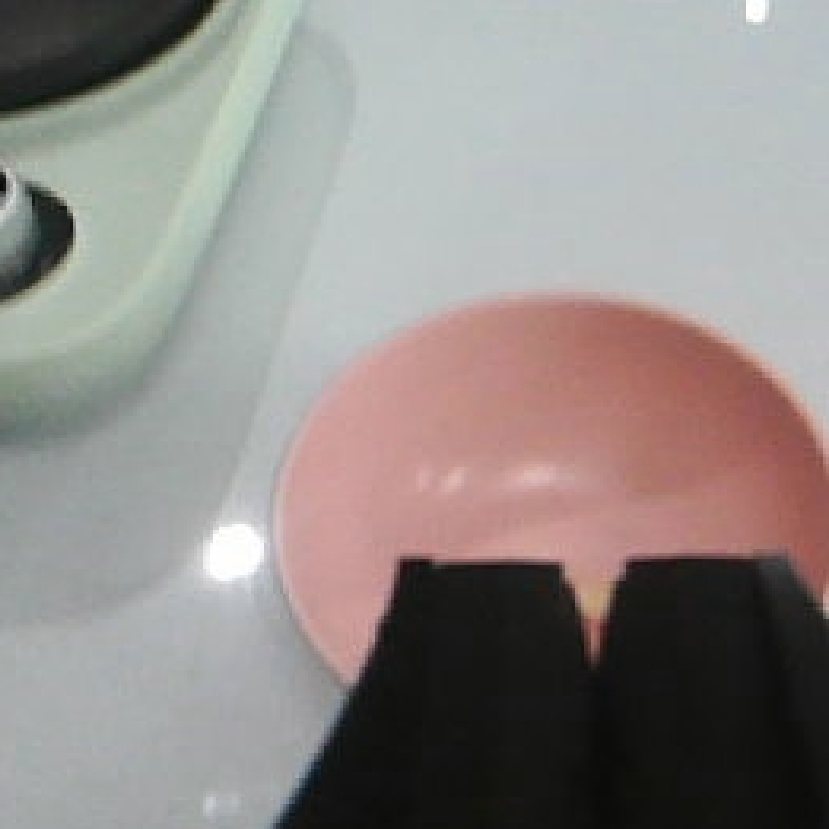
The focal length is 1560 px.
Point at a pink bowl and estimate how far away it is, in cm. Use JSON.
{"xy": [579, 433], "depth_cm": 42.2}
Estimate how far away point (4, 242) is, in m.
0.41
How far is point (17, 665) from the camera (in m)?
0.40
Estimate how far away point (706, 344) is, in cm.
40.4
